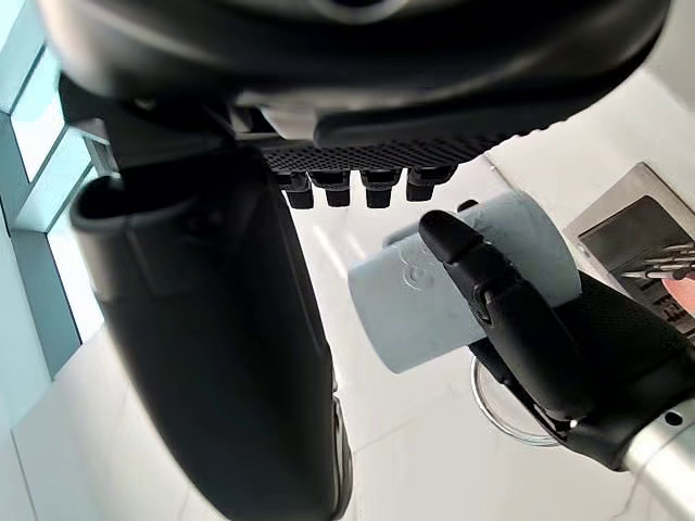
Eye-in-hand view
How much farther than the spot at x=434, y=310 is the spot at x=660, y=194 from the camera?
8.4 cm

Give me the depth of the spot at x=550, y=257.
16.5 cm

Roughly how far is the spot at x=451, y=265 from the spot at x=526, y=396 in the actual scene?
9.5 cm

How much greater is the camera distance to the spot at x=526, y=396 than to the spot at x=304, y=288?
11.3 cm

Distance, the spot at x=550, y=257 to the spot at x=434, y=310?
6.3 cm

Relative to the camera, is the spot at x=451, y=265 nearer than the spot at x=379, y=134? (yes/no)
no

